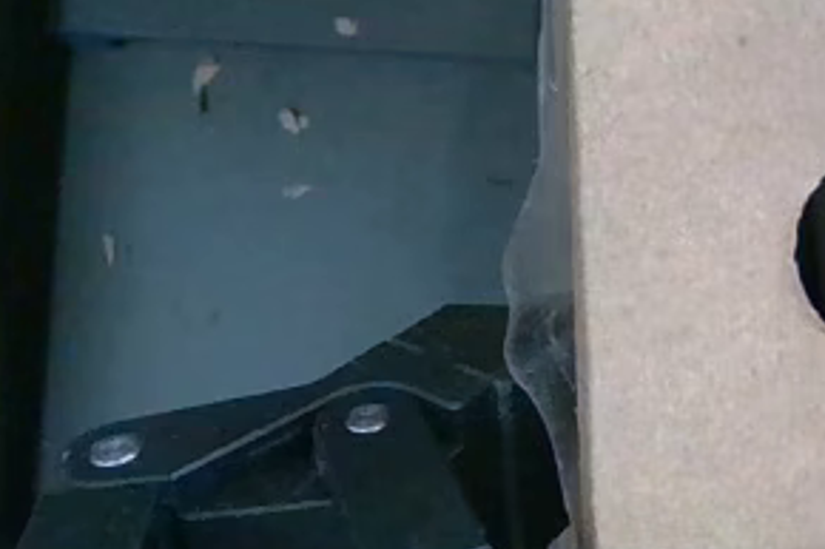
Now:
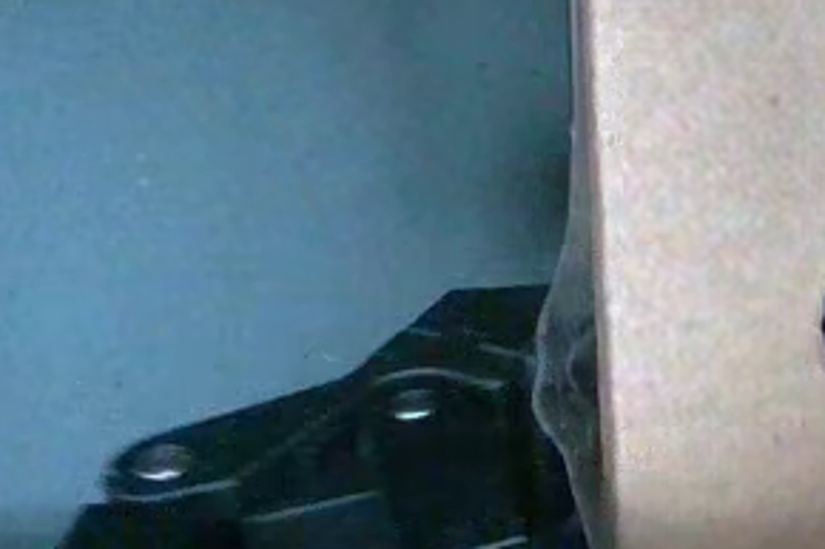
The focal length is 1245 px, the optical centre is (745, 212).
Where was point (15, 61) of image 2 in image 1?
[248, 254]
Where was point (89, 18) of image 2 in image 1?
[290, 234]
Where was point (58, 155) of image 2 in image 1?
[263, 307]
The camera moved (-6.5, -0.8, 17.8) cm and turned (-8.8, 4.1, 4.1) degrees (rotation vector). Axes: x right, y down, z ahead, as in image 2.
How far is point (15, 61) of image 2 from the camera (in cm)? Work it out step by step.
In image 1: (248, 254)
Lens distortion: small
With the camera's turn undone = (248, 254) rotated by (8.8, -4.1, -4.1) degrees = (136, 101)
Parallax in x = 136 - 15 = 121 px
Pixels from centre = 136 - 745 = -609 px
Depth = (focal length · move right - pixels from centre · move ahead) / parallax = (1245 · (-6.5) - (-609) · 17.8) / 121 = (-8092.5 - (-10840.2)) / 121 = 2747.7 / 121 = 22.7 cm
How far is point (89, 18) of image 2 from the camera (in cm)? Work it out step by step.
In image 1: (290, 234)
Lens distortion: small
With the camera's turn undone = (290, 234) rotated by (8.8, -4.1, -4.1) degrees = (178, 77)
Parallax in x = 178 - 89 = 89 px
Pixels from centre = 178 - 745 = -567 px
Depth = (focal length · move right - pixels from centre · move ahead) / parallax = (1245 · (-6.5) - (-567) · 17.8) / 89 = (-8092.5 - (-10092.6)) / 89 = 2000.1 / 89 = 22.5 cm
